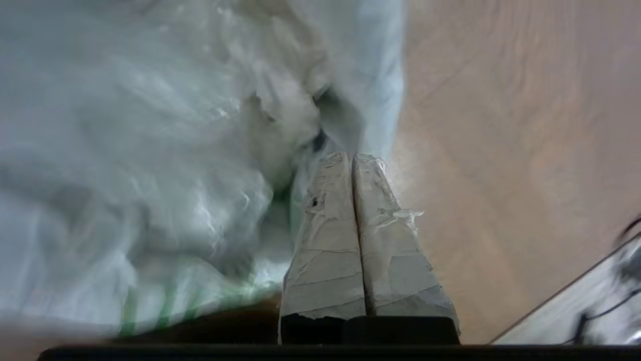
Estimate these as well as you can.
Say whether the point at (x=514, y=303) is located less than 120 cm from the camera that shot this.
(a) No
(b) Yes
(b)
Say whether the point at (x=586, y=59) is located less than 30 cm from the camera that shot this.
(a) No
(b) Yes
(a)
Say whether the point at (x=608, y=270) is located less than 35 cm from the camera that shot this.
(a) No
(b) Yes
(a)
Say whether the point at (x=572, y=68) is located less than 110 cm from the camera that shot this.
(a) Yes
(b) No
(a)
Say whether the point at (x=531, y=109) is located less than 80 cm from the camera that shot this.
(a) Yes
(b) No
(a)
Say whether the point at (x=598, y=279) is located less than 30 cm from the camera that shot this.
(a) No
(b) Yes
(a)
